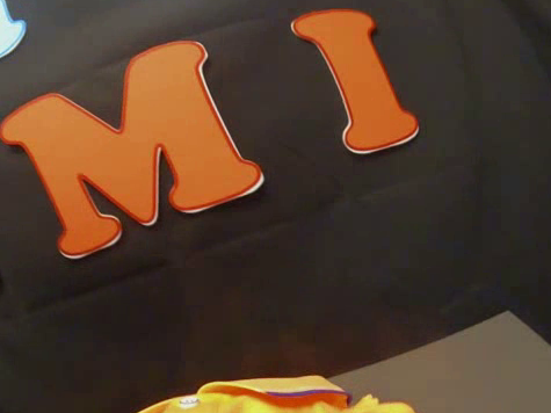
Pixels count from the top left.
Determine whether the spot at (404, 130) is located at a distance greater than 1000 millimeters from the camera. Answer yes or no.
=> no
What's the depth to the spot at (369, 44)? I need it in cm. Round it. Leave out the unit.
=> 62
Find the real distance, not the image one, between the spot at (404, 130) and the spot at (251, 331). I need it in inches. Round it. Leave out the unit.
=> 20
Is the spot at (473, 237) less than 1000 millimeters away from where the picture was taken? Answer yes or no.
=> yes
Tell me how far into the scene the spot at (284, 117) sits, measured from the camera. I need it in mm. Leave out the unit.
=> 608
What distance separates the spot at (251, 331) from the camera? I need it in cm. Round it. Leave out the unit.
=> 67
